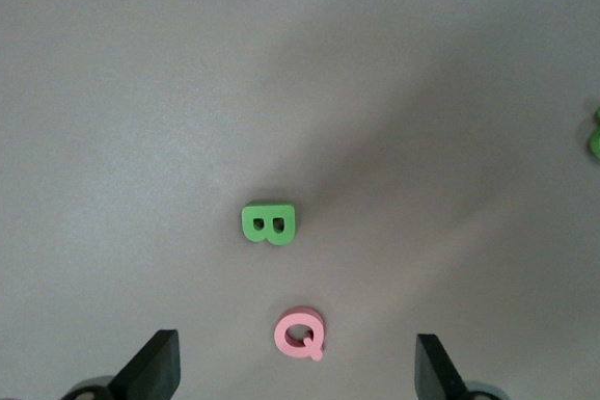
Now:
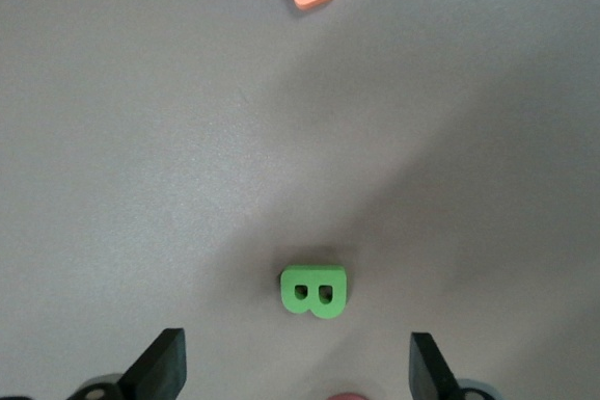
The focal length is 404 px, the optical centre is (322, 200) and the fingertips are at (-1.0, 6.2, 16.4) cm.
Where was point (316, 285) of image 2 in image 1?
[270, 218]
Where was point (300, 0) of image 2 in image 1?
out of view
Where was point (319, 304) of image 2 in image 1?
[273, 234]
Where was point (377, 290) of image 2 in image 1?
[321, 220]
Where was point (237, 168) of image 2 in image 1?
[201, 124]
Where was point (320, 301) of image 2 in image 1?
[274, 231]
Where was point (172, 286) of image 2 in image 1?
[151, 225]
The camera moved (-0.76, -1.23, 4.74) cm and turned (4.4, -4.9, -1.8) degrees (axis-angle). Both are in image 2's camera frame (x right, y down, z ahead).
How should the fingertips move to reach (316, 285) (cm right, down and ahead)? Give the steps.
In image 1: (270, 218)
Lens distortion: small
Without the rotation = (270, 218) rotated by (-4.4, 4.9, 1.8) degrees = (304, 248)
Parallax in y = 248 - 285 = -37 px
Pixels from centre = 248 - 200 = 48 px
Depth = (focal length · move down - pixels from centre · move ahead) / parallax = (404 · (-1.23) - 48 · 4.74) / (-37) = (-496.92 - 227.52) / (-37) = -724.44 / (-37) = 19.6 cm
Right of the camera = (x - centre x) · depth / focal length = (316 - 322) · 19.6 / 404 = -0.3 cm
Down from the camera = (y - centre y) · depth / focal length = (285 - 200) · 19.6 / 404 = 4.1 cm
Offset = (right, down, depth) - fingertips = (-0.3, 4.1, 19.6) - (-1.0, 6.2, 16.4) = (0.7, -2.1, 3.2) cm
Between the fingers? no
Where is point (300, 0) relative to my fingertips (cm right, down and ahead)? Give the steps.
In image 1: out of view, so can't triangulate
Depth by eye ≈ 17.1 cm
Right of the camera ≈ -1.0 cm
Down from the camera ≈ -8.6 cm
Offset = (right, down, depth) - fingertips = (-1.0, -8.6, 17.1) - (-1.0, 6.2, 16.4) = (0.0, -14.8, 0.7) cm
Between the fingers? no
